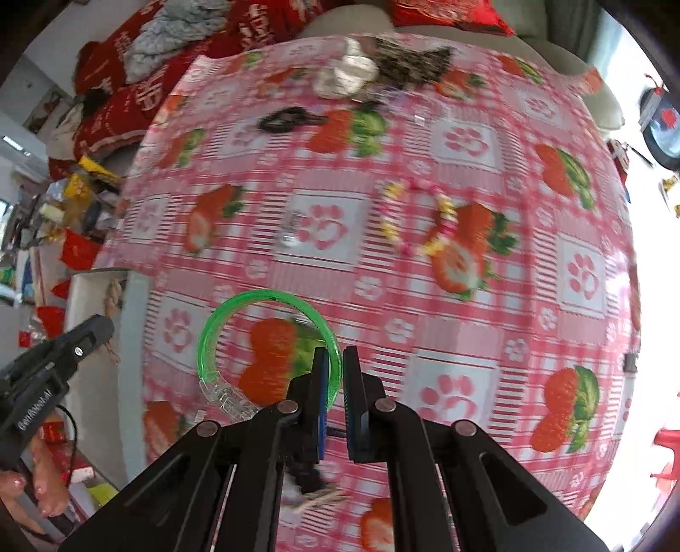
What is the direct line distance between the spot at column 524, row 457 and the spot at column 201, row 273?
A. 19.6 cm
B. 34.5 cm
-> B
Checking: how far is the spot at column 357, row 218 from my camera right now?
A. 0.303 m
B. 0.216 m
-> B
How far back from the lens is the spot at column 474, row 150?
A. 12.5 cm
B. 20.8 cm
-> B
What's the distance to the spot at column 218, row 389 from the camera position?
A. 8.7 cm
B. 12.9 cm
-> B
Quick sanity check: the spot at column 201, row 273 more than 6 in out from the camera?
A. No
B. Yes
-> B
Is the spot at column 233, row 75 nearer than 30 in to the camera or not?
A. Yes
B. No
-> A
